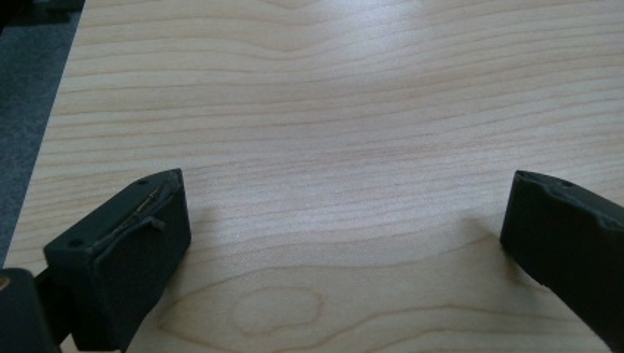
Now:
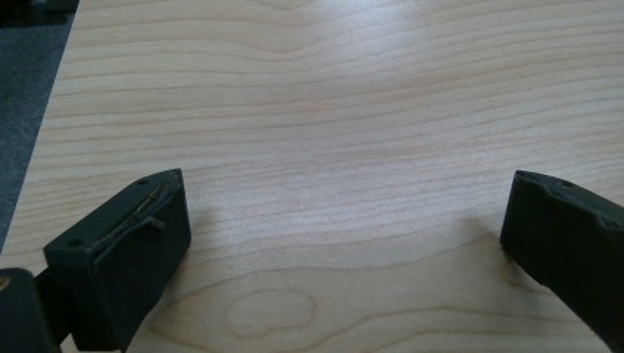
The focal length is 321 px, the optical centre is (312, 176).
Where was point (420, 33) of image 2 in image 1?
[425, 32]
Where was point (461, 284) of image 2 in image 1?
[467, 283]
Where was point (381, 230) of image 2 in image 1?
[387, 228]
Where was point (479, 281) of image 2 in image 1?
[484, 280]
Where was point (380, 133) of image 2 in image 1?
[386, 131]
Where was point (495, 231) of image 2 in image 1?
[498, 231]
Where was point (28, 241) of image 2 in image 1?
[35, 238]
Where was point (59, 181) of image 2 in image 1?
[66, 178]
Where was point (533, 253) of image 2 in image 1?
on the gripper
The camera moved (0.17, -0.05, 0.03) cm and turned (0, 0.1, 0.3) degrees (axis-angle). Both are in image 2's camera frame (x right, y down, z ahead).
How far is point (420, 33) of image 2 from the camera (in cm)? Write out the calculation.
Same point in image 1: (425, 32)
Lens distortion: small
Corrected for the turn = (425, 32) rotated by (0, -0.1, -0.3) degrees = (424, 32)
Parallax in x = 424 - 420 = 4 px, too small to triangulate
Estimated depth ≈ 13.0 cm
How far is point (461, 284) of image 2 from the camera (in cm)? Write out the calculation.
Same point in image 1: (467, 283)
Lens distortion: small
Corrected for the turn = (467, 283) rotated by (0, -0.1, -0.3) degrees = (467, 282)
Parallax in x = 467 - 461 = 6 px, too small to triangulate
Estimated depth ≈ 9.0 cm
